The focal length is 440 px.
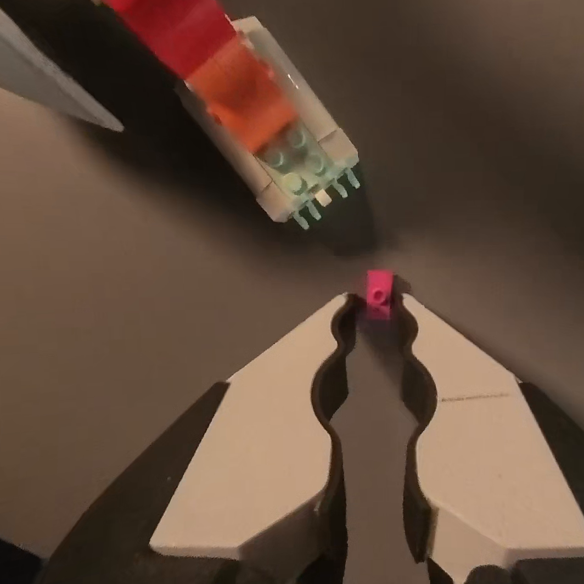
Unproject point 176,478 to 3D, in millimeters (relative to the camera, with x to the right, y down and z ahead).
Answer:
(-19, 32, 77)

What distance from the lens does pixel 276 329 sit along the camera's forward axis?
0.16 meters

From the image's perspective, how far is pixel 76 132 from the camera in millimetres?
165

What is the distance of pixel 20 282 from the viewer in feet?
0.57

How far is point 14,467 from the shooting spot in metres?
0.19

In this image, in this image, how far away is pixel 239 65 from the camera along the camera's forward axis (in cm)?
11.0

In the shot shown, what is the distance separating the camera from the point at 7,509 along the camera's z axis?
0.19m

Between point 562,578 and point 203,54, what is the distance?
11.8 centimetres

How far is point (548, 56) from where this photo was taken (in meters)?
0.13

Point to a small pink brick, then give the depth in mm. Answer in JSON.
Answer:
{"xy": [377, 296], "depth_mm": 144}

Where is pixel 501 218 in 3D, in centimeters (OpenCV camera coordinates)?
(7.2, -2.4, 14.2)

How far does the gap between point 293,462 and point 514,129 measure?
4.97 inches

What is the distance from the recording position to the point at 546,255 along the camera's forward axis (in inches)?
5.53
